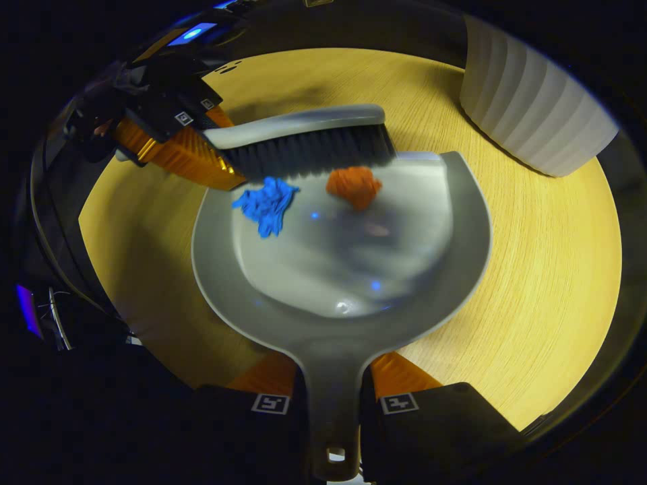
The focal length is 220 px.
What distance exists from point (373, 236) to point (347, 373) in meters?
0.101

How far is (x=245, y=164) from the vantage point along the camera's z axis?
0.483 feet

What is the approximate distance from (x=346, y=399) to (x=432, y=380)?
42 millimetres

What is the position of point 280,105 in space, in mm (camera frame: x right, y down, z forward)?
(-56, -198, 218)

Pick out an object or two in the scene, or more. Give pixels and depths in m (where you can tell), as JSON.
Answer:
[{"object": "blue paper scrap", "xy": [265, 201], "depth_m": 0.163}, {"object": "orange paper scrap", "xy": [355, 185], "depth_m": 0.150}, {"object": "dustpan", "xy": [338, 316], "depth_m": 0.134}, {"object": "white ribbed garbage bin", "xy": [534, 114]}, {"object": "wooden desktop", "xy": [540, 283]}, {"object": "broom", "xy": [305, 139], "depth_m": 0.133}]

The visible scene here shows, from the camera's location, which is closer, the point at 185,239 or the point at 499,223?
the point at 499,223

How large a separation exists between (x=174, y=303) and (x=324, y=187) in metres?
0.187

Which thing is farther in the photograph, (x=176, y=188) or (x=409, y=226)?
(x=176, y=188)

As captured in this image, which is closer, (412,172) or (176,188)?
(412,172)

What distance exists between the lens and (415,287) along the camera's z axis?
0.421 feet

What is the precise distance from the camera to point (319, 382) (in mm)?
84

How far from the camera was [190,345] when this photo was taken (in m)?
0.151

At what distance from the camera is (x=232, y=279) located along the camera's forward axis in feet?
0.470

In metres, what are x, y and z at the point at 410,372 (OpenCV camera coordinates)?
(0.043, 0.074, 0.083)

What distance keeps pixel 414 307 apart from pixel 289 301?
0.272ft

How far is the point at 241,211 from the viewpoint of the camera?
16.9 centimetres

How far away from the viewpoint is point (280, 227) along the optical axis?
15.9 cm

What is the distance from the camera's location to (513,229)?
12.2cm
